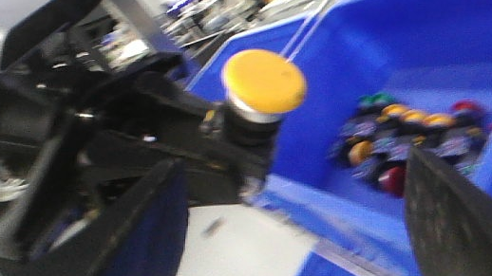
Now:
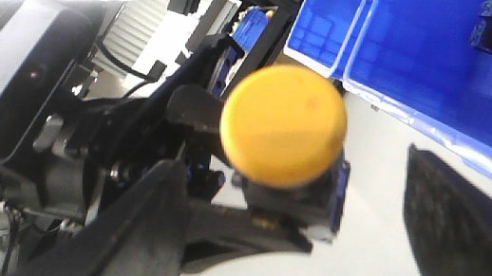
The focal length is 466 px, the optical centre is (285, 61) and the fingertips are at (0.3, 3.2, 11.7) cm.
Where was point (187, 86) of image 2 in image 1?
[155, 73]
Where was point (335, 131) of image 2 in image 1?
[299, 91]
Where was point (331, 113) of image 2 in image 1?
[298, 82]
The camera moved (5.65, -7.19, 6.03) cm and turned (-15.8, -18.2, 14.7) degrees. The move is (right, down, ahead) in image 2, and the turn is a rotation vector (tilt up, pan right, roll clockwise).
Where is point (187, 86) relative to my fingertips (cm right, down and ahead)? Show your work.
Same point in image 1: (155, 73)
Lens distortion: small
Without the rotation = (155, 73) rotated by (15.8, 18.2, -14.7) degrees = (295, -42)
Shift in y = -42 - 86 = -128 px
Pixels from centre = -42 - 61 = -103 px
Depth = (focal length * move down - pixels from centre * move ahead) / shift = (466 * (-7.19) - (-103) * 6.03) / (-128) = (-3350.54 - (-621.09)) / (-128) = -2729.45 / (-128) = 21.3 cm
Right of the camera = (x - centre x) * depth / focal length = (187 - 285) * 21.3 / 466 = -4.5 cm
Down from the camera = (y - centre y) * depth / focal length = (86 - 61) * 21.3 / 466 = 1.1 cm
Offset = (right, down, depth) - fingertips = (-4.5, 1.1, 21.3) - (0.3, 3.2, 11.7) = (-4.8, -2.1, 9.6) cm
Between the fingers? no
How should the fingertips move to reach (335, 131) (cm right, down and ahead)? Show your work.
Same point in image 1: (299, 91)
Lens distortion: small
Without the rotation = (299, 91) rotated by (15.8, 18.2, -14.7) degrees = (446, -66)
Shift in y = -66 - 131 = -197 px
Pixels from centre = -66 - 61 = -127 px
Depth = (focal length * move down - pixels from centre * move ahead) / shift = (466 * (-7.19) - (-127) * 6.03) / (-197) = (-3350.54 - (-765.81)) / (-197) = -2584.73 / (-197) = 13.1 cm
Right of the camera = (x - centre x) * depth / focal length = (335 - 285) * 13.1 / 466 = 1.4 cm
Down from the camera = (y - centre y) * depth / focal length = (131 - 61) * 13.1 / 466 = 2.0 cm
Offset = (right, down, depth) - fingertips = (1.4, 2.0, 13.1) - (0.3, 3.2, 11.7) = (1.1, -1.2, 1.4) cm
Between the fingers? no
